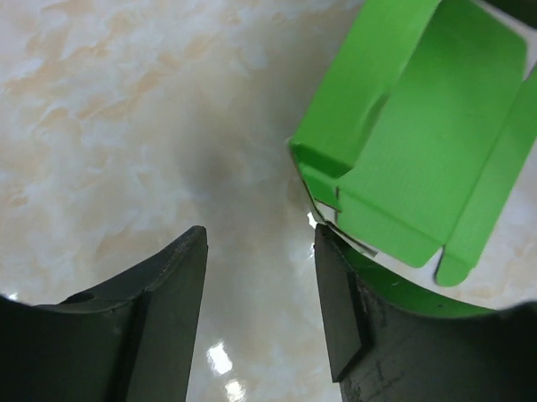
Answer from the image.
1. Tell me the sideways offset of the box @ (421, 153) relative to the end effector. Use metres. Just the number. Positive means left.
-0.100
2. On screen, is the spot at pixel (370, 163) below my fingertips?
no
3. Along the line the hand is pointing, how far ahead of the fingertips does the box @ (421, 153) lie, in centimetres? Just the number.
7.4
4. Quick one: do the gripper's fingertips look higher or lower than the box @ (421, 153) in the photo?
lower
